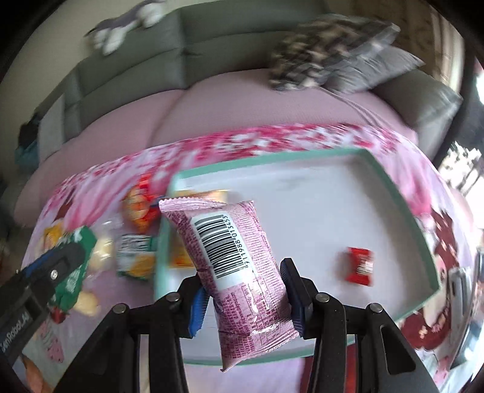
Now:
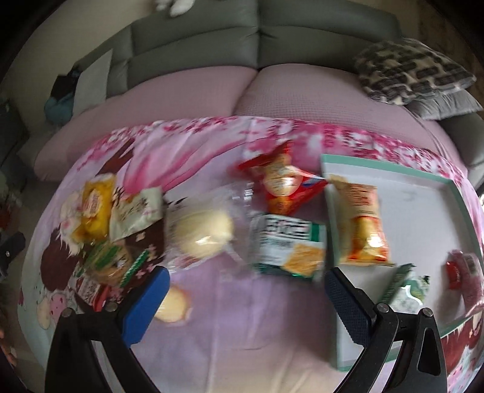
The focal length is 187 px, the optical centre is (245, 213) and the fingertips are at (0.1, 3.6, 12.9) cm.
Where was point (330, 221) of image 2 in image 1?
[162, 234]
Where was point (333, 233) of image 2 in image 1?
[163, 244]
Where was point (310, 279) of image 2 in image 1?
[147, 280]
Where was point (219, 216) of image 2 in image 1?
[101, 241]
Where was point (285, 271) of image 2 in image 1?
[131, 275]
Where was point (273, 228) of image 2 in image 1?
[124, 245]
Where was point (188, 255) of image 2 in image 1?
[91, 270]
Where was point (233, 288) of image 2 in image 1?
[116, 290]
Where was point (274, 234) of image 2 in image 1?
[125, 249]
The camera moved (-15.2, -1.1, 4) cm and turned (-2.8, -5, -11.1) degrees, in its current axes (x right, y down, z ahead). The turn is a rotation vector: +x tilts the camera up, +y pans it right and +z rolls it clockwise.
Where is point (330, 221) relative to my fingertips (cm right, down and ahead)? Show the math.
Same point in image 1: (162, 234)
Lens distortion: too large to triangulate
Depth by eye ≈ 15.6 cm
Right of the camera ≈ 7.6 cm
Down from the camera ≈ 0.7 cm
Offset = (right, down, depth) − fingertips = (7.6, 0.7, 15.6) − (0.1, 3.6, 12.9) = (7.5, -2.9, 2.7) cm
Between the fingers? no
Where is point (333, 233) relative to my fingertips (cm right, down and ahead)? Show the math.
Same point in image 1: (163, 244)
Lens distortion: too large to triangulate
Depth by eye ≈ 15.0 cm
Right of the camera ≈ 7.7 cm
Down from the camera ≈ 1.8 cm
Offset = (right, down, depth) − fingertips = (7.7, 1.8, 15.0) − (0.1, 3.6, 12.9) = (7.6, -1.8, 2.1) cm
Between the fingers? no
